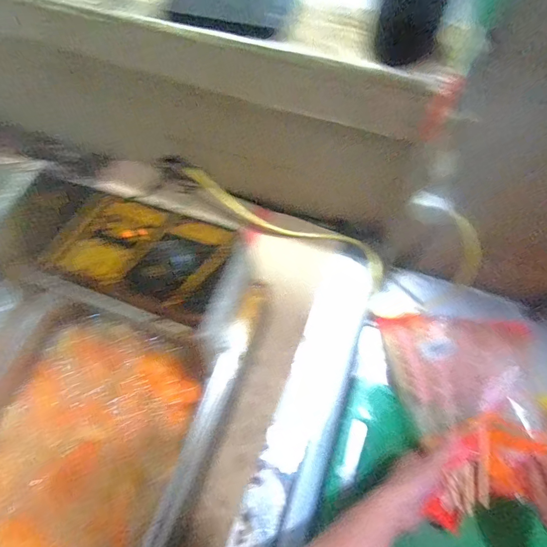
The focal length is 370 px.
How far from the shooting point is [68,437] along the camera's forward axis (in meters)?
0.465

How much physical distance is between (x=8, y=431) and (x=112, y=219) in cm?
31.5

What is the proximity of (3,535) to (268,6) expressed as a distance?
2.288 feet

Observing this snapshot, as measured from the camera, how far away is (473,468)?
1.788ft

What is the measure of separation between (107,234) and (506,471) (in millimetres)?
622

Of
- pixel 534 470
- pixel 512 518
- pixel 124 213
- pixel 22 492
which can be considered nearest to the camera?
pixel 124 213

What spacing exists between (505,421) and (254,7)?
0.665 meters

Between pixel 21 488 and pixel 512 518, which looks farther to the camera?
pixel 512 518

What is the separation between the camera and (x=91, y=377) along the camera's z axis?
1.606ft

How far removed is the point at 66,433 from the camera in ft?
1.535

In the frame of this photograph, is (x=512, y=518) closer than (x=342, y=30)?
No

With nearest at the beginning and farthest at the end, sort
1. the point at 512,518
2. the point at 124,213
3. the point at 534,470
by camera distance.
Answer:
1. the point at 124,213
2. the point at 534,470
3. the point at 512,518

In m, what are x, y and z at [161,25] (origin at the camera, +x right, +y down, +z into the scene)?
(-0.141, -0.312, 0.460)

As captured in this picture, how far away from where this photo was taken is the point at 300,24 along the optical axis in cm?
43.6

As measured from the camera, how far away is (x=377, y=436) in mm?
637

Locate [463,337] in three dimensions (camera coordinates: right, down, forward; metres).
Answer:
(0.328, 0.110, 0.633)

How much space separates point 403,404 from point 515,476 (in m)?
0.183

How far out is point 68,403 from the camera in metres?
0.478

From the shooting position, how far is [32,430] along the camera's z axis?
0.467 m

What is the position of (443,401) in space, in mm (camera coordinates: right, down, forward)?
(275, 208, 593)

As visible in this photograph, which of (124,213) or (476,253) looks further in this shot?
(476,253)

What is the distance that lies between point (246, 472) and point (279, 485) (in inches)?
2.08

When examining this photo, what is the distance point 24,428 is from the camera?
469 mm
